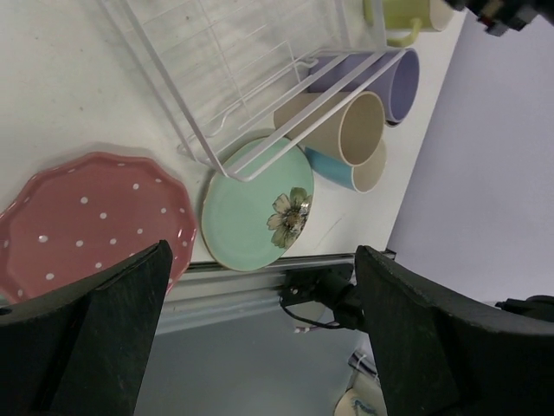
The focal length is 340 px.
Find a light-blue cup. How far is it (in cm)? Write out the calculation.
Position in the image: (360, 178)
Edges: (317, 172), (384, 165)
Apparent span = sqrt((384 - 317)^2 + (172 - 165)^2) = 67 px
Real span ≈ 10.0 cm
Distance from the camera = focal length * real span / apparent span = 340 * 10.0 / 67 = 50.7 cm
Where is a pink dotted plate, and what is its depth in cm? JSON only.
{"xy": [95, 210], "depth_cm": 34.3}
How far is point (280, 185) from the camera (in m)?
0.51
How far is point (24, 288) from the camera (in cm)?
31.9
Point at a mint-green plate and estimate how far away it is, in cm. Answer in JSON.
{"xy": [254, 218], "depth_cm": 49.4}
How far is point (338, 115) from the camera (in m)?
0.37
